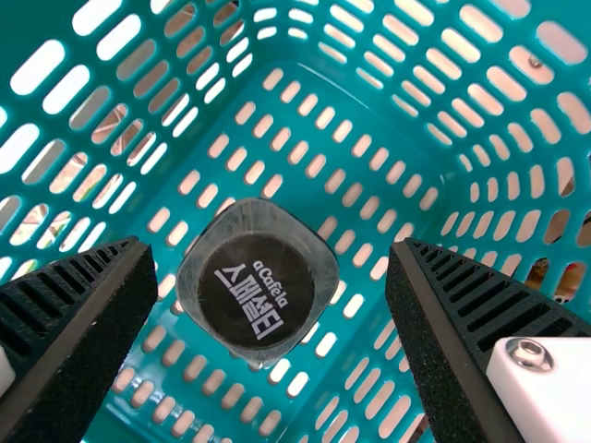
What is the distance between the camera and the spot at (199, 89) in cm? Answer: The spot at (199, 89) sits about 24.3 centimeters away.
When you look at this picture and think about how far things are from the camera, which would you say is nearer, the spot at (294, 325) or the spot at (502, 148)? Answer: Going with the spot at (294, 325).
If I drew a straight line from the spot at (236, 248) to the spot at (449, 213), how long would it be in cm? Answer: Estimated: 22.1 centimeters.
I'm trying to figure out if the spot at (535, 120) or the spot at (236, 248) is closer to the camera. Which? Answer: Closer: the spot at (236, 248)
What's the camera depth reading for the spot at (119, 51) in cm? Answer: 16.9 centimeters, roughly.
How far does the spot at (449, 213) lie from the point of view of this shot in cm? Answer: That's 28.7 centimeters.
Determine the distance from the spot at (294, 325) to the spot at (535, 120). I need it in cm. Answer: Estimated: 19.0 centimeters.
